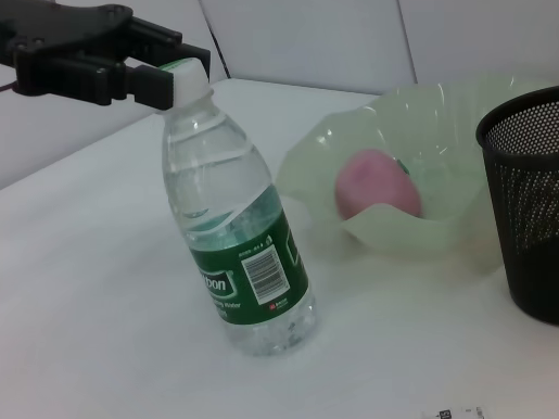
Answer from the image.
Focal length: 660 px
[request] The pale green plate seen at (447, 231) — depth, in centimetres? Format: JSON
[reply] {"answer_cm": 39.1}
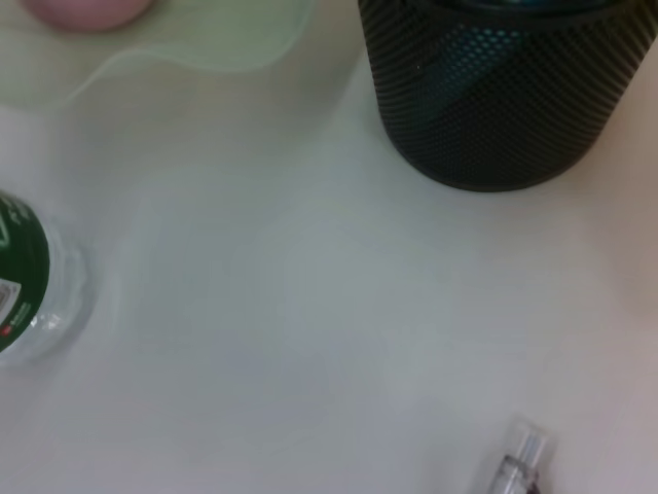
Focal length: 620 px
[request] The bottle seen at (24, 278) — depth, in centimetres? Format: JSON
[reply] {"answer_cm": 18.7}
